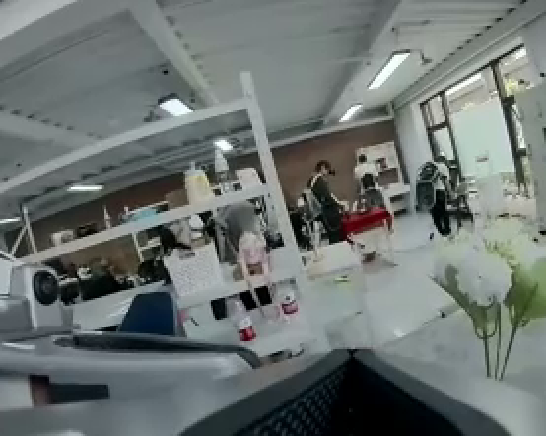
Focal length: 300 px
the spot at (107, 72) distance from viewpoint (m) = 2.614
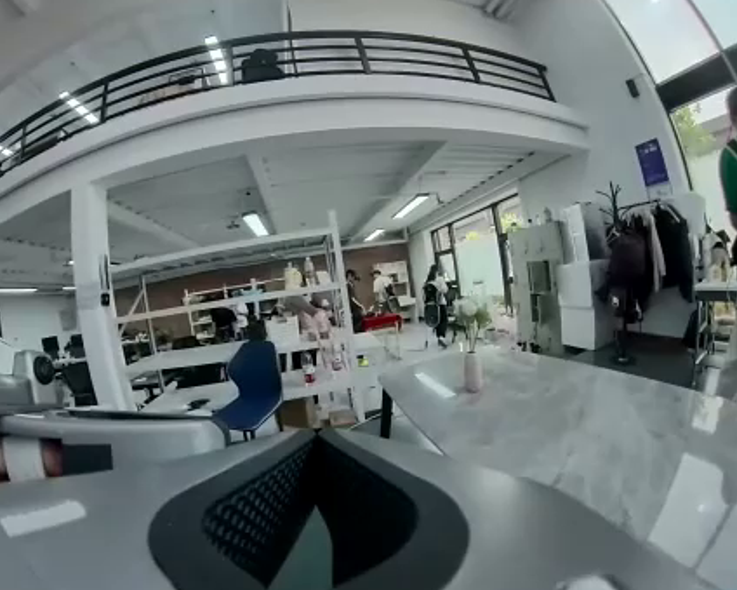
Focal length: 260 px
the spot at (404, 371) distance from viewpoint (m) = 1.084
